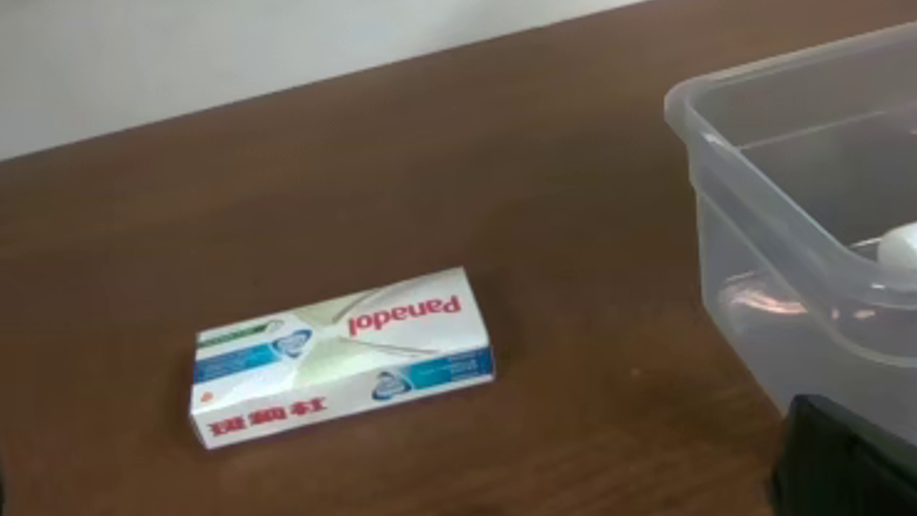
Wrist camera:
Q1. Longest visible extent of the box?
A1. approximately 0.121 m

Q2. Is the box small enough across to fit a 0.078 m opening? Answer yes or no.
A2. yes

